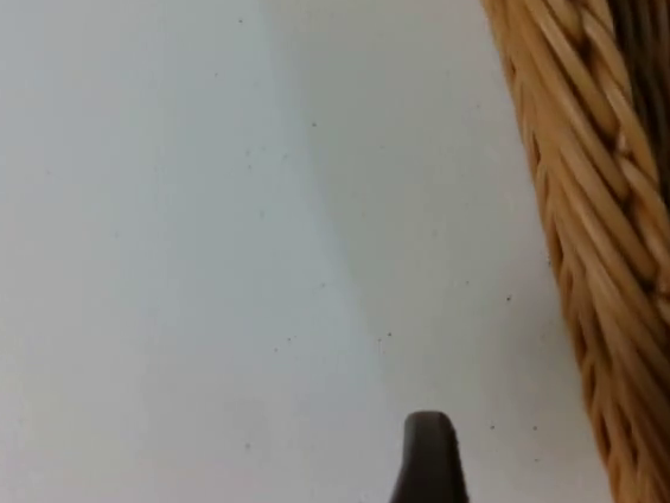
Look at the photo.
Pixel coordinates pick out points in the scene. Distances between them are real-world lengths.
The distance separating pixel [299, 293] and pixel [38, 405] is roughly 6 centimeters.
Comparing pixel [573, 53] with pixel [479, 217], the nearer to the camera is pixel [573, 53].
The estimated depth of pixel [667, 495] from the camera is 15 centimeters.
In the real scene, pixel [573, 53] and pixel [667, 495] are separated by 9 centimeters, point to point.
Going straight from pixel [479, 217] to pixel [598, 426] covers 6 centimeters.
The range from the camera to pixel [199, 204] is 17 centimeters.
In this image, the depth of pixel [299, 293] is roughly 17 centimeters.
